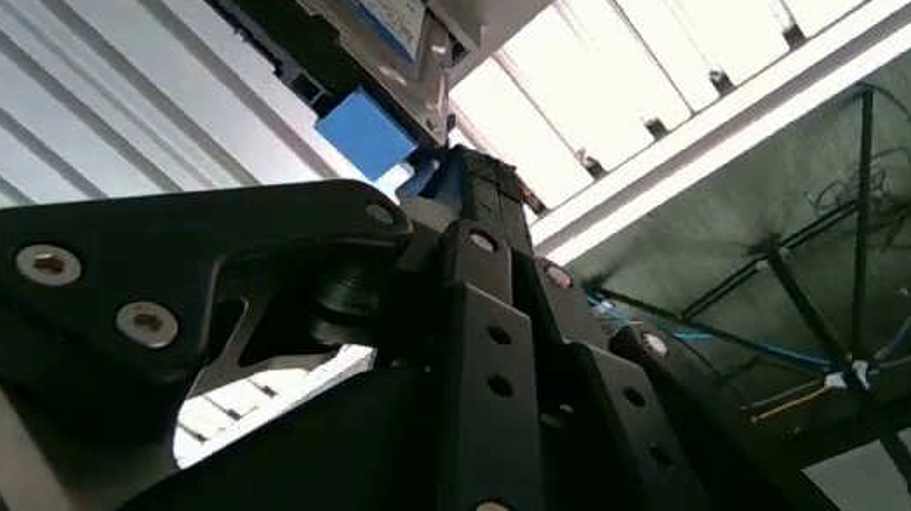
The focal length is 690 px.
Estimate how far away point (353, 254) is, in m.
0.10
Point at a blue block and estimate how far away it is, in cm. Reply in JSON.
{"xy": [359, 127], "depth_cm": 21.0}
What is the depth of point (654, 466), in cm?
8.0
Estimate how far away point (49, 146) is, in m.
0.40
